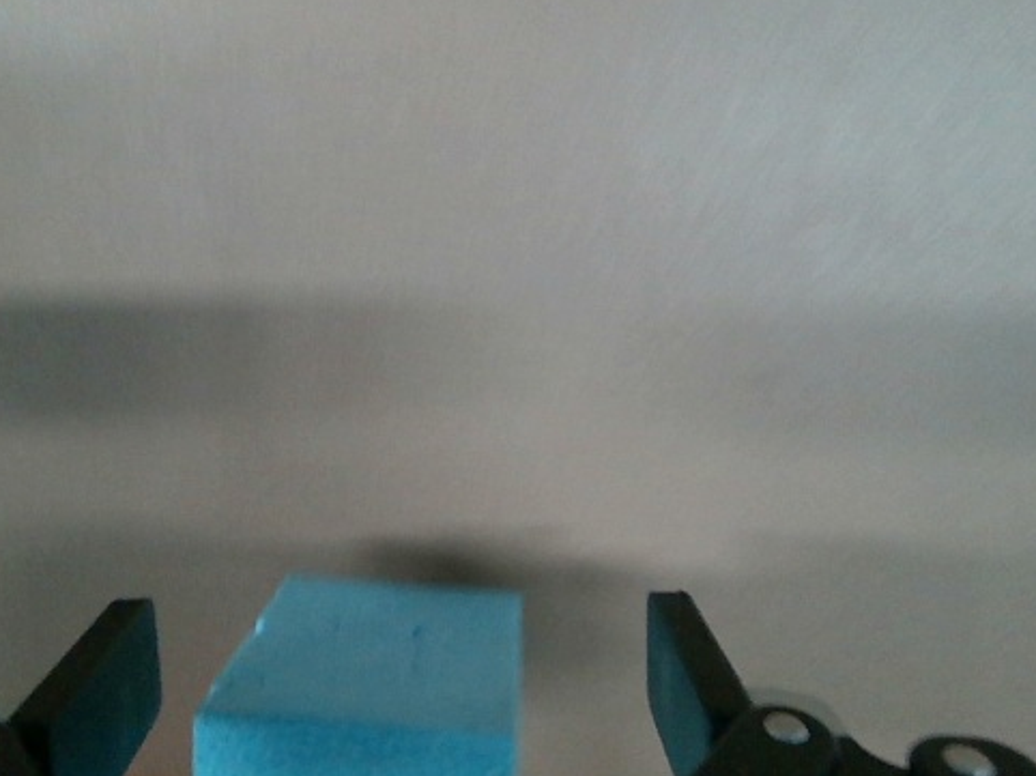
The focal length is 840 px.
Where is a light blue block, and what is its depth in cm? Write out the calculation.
Location: (364, 697)
Edges: (207, 696), (521, 696)
Apparent span = 521 - 207 = 314 px
True span ~ 5.7 cm
Distance from the camera = focal length * true span / apparent span = 840 * 5.7 / 314 = 15.2 cm
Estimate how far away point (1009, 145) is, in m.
0.20
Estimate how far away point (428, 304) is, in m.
0.20
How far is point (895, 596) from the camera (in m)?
0.20
